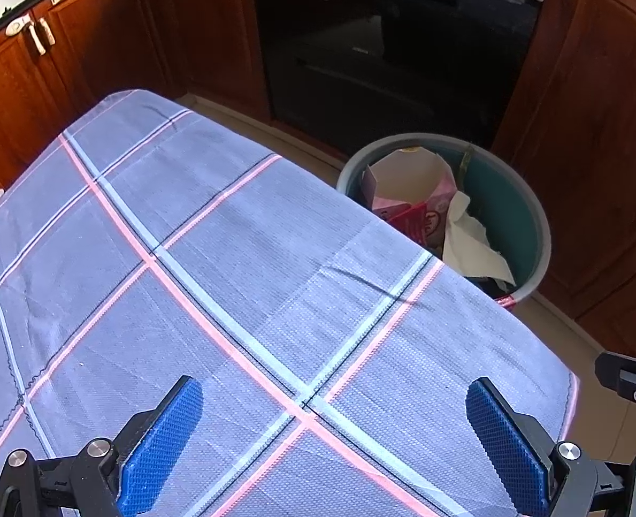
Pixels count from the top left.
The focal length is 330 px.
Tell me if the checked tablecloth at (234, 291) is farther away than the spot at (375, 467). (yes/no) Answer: yes
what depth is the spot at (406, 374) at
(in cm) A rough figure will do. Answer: The spot at (406, 374) sits about 18 centimeters away.
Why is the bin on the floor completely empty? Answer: The bin isn't empty; it holds a pink box and some pale crumpled paper, among other rubbish.
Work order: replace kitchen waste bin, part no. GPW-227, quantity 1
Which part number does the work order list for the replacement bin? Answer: The work order lists part number GPW-227.
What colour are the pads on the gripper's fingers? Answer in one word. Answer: Blue
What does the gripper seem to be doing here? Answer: The open gripper is held over a cloth-covered table, perhaps about to handle the cloth, though no clear task is under way yet.
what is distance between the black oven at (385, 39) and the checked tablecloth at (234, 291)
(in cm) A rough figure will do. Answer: Looks like 52 centimeters.
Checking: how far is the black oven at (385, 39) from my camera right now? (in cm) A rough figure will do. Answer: Depth: 48 centimeters.
